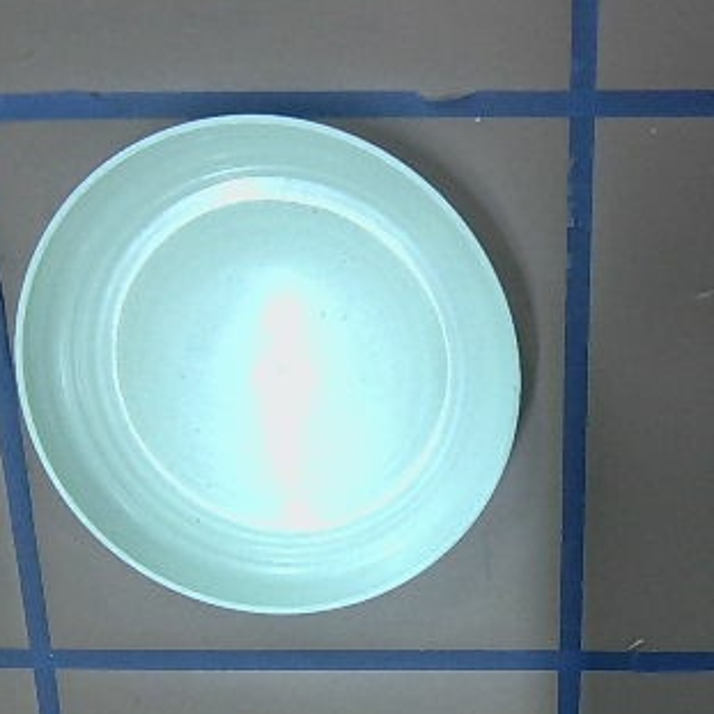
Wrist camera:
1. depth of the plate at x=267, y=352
43.7 cm
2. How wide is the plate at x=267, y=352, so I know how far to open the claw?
19.5 cm
